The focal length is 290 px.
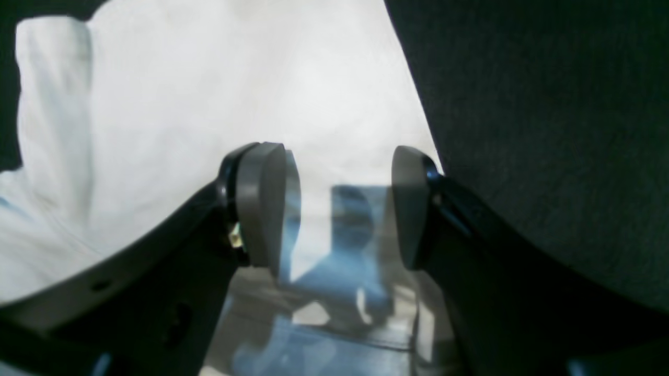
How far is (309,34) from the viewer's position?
0.414 ft

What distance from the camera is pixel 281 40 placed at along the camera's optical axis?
5.04 inches

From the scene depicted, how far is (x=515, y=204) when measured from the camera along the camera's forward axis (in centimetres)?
12.3

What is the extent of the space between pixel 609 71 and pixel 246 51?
15.2cm

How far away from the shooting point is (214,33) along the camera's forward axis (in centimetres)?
12.9

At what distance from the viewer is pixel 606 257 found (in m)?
0.12

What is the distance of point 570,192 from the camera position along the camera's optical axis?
0.12 metres

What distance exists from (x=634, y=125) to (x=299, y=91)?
140 millimetres

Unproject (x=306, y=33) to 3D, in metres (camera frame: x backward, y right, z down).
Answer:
(-0.126, -0.013, -0.068)

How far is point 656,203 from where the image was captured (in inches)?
4.60

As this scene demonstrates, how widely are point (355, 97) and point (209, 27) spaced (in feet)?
0.24

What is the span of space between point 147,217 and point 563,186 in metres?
0.19

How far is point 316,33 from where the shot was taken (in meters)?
0.13

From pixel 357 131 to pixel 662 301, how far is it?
151mm

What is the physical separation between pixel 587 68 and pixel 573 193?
0.168 ft

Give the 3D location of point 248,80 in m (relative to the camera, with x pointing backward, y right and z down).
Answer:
(-0.129, -0.039, -0.049)

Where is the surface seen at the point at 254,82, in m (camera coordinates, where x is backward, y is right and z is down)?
(-0.129, -0.037, -0.048)

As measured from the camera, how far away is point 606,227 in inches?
4.74
